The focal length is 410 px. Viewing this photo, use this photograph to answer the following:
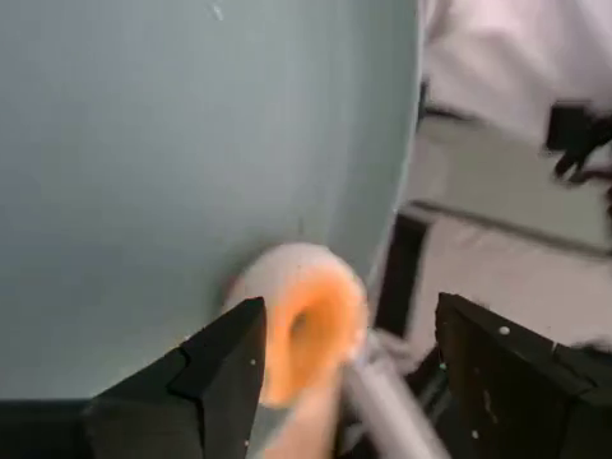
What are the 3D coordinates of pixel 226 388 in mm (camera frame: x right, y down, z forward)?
(-14, 27, 70)

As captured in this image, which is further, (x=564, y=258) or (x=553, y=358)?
(x=564, y=258)

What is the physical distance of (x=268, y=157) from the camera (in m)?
0.127

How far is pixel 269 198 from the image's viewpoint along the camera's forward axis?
13.2 centimetres

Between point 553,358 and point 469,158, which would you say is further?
point 469,158

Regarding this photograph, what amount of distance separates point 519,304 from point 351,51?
1.888 m

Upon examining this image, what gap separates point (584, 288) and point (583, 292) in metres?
0.016

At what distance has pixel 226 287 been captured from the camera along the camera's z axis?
0.414ft

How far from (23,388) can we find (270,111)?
0.091 metres

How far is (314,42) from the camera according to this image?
129 millimetres

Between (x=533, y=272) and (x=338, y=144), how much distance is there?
1834 mm

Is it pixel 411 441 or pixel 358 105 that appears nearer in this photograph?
pixel 358 105

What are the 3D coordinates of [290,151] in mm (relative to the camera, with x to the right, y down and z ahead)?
(-5, -25, 134)

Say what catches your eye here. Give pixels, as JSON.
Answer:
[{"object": "small orange-iced toy ring donut", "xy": [304, 323]}]

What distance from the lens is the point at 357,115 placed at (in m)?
0.153

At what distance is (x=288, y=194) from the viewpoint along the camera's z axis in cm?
13.9

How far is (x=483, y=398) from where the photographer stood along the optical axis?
0.265 feet

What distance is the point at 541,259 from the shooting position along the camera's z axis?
169.2 centimetres
